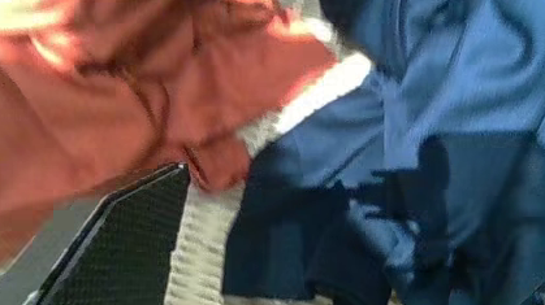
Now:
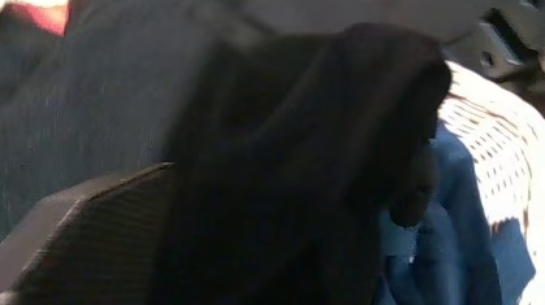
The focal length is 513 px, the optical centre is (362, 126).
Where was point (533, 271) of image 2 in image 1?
out of view
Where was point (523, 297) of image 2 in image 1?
out of view
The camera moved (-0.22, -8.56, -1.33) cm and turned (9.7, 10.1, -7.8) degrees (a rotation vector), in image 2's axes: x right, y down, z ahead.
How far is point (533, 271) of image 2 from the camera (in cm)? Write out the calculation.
In image 1: out of view, so can't triangulate
Depth by eye ~ 27.2 cm
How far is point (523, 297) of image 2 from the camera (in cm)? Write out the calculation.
In image 1: out of view, so can't triangulate
Depth by eye ~ 27.1 cm
